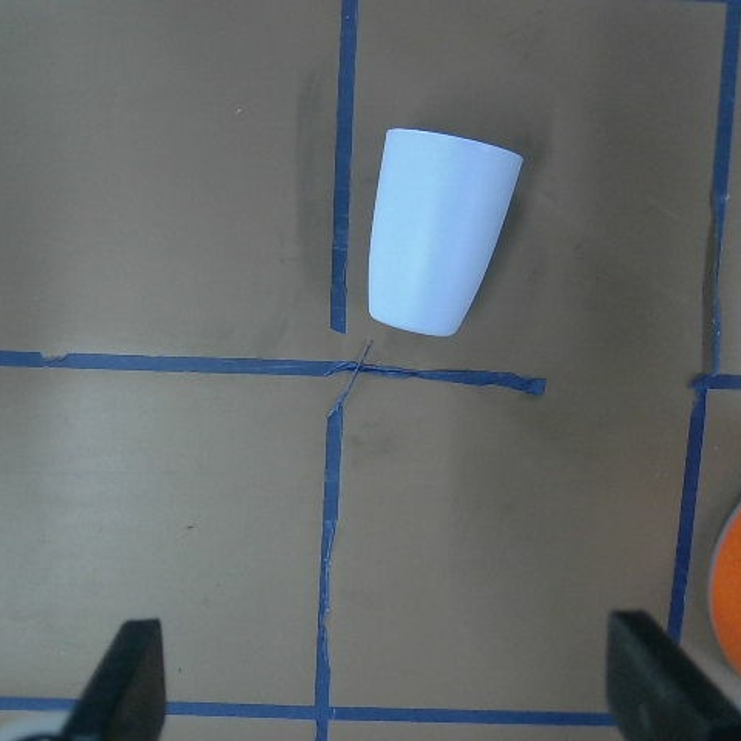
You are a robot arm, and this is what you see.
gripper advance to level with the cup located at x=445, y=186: 23.9cm
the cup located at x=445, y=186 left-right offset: 4.9cm to the right
